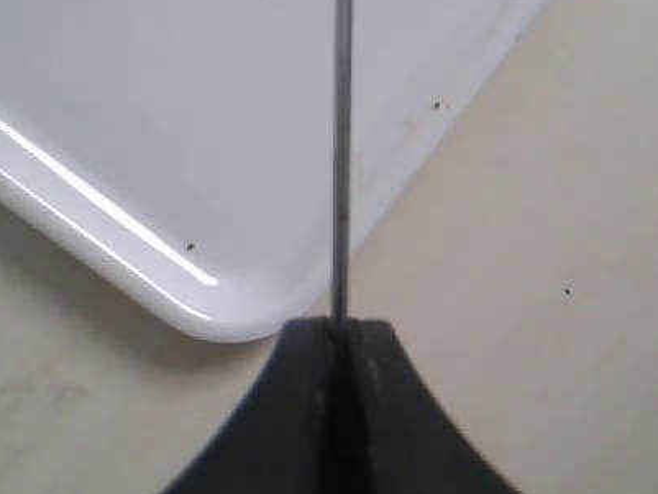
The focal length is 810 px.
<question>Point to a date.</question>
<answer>No date in this image.</answer>
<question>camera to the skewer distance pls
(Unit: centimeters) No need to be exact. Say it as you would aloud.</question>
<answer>Twenty-four centimetres.</answer>
